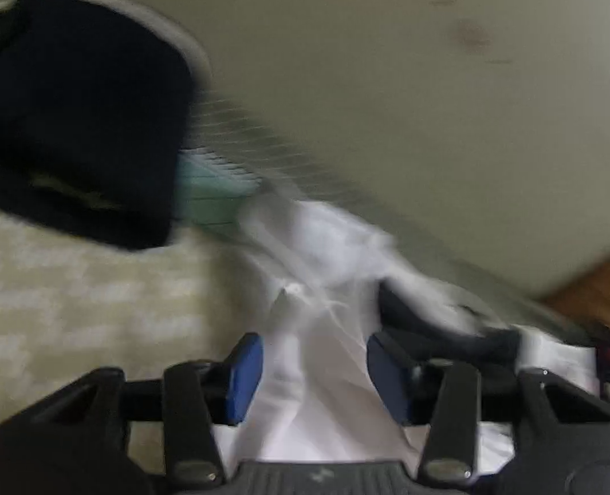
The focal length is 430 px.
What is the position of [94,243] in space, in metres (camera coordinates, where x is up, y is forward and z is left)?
(0.002, 0.226, 0.122)

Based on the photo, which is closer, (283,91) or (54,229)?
(54,229)

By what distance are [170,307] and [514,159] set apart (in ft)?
1.24

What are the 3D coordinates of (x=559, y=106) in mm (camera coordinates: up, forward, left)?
(146, 368, -263)

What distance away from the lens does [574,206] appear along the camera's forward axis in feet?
1.46

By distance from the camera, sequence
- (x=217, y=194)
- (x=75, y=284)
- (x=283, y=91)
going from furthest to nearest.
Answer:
(x=283, y=91) → (x=217, y=194) → (x=75, y=284)

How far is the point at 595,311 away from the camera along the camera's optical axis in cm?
50.8

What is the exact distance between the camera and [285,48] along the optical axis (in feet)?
1.22

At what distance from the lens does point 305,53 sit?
0.37m

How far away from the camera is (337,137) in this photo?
42.9cm

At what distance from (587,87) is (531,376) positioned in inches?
15.88

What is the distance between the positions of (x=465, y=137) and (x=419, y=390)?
37.4 centimetres

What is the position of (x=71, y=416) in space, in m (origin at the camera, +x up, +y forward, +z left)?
(-0.036, 0.075, 0.050)

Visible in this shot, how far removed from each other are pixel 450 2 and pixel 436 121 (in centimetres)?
12.5

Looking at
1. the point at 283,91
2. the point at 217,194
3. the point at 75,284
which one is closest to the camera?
the point at 75,284

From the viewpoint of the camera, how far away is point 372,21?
0.34 metres

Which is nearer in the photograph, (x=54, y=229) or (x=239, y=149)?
(x=54, y=229)

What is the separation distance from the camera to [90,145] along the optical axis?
20.5 cm

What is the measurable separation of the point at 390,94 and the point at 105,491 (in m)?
0.41

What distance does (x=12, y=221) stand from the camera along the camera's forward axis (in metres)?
0.20

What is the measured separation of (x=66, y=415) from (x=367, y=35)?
0.38 meters

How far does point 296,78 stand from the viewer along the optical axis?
0.39 metres

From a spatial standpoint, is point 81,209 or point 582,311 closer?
point 81,209
